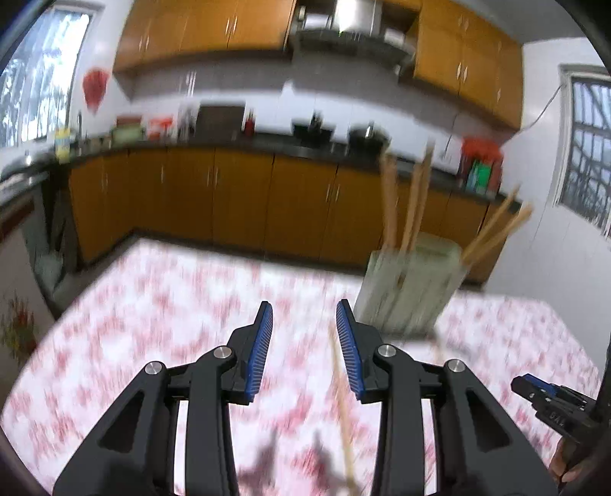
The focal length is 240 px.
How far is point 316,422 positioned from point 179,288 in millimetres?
290

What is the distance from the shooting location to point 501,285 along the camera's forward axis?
4.760ft

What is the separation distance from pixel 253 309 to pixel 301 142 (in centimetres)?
139.7

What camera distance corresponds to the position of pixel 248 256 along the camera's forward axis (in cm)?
163.1

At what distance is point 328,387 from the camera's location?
244 mm

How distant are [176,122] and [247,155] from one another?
3.427ft

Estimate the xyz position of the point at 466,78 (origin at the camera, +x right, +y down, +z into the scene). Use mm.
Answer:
(1208, -1270, 1091)

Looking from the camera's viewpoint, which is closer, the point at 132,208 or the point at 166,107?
the point at 132,208

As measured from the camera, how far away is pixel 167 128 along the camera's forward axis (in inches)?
64.36

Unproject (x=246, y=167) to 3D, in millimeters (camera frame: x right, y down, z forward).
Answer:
(-352, -486, 1337)

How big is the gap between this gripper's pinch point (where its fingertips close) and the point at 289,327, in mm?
212

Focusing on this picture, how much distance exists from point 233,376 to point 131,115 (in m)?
2.409

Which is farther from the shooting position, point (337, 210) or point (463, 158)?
point (463, 158)

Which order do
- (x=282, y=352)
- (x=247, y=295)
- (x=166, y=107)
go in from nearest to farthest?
(x=282, y=352) < (x=247, y=295) < (x=166, y=107)

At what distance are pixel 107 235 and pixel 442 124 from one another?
2.838 m

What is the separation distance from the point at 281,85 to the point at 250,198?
3.333 ft

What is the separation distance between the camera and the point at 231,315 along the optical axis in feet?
1.064

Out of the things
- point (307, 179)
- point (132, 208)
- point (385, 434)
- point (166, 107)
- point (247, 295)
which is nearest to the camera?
point (385, 434)

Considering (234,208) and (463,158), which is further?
(463,158)

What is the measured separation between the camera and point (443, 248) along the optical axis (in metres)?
0.300

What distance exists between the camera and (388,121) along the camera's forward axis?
1649mm

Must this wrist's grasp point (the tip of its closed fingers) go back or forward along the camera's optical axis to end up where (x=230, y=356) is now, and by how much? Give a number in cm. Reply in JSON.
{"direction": "back", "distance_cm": 5.6}

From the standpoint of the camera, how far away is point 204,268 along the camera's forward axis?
41.0cm

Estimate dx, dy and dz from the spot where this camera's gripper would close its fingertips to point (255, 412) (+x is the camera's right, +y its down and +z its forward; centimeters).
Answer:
(-5.2, 14.0, 7.1)

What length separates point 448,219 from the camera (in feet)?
4.652

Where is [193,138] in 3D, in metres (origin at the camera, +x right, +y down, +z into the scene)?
(-0.796, -0.782, 1.427)

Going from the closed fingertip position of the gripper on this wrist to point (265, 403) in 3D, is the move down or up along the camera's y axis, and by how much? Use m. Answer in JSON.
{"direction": "down", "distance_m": 0.135}
